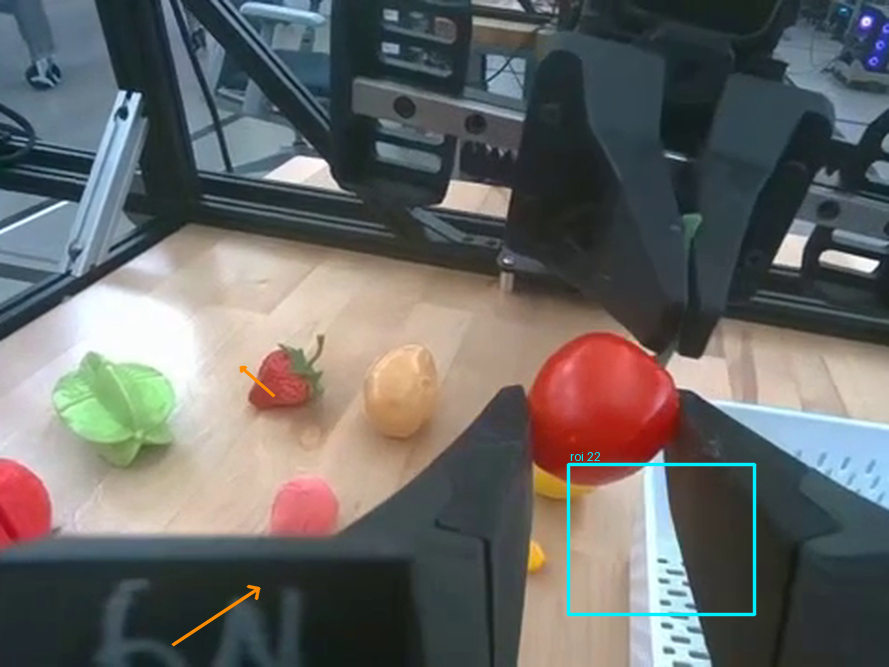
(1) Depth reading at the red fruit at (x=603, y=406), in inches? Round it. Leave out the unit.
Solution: 4
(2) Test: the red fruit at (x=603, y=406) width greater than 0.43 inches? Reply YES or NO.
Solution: YES
